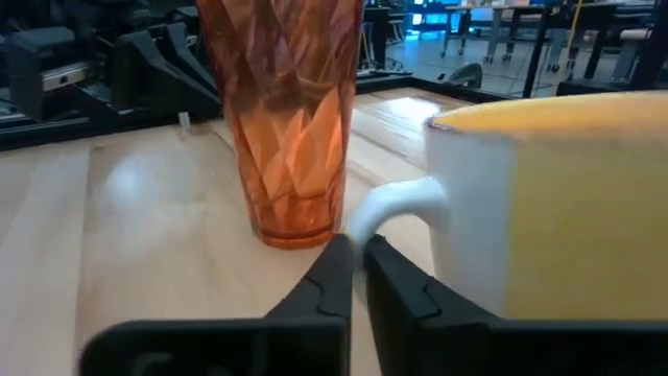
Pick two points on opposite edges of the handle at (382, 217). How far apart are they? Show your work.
Real span ≈ 3.4 cm
Endpoints: (348, 238), (440, 185)
Span in the image = sqrt((440 - 348)^2 + (238 - 185)^2) = 106 px
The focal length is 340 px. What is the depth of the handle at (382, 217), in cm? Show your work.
Distance from the camera = focal length * real span / span in the image = 340 * 3.4 / 106 = 10.9 cm
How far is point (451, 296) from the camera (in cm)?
6.8
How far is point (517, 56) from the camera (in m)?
3.318
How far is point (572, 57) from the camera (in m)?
2.711
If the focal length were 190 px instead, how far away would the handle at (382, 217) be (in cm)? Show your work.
Distance from the camera = focal length * real span / span in the image = 190 * 3.4 / 106 = 6.1 cm
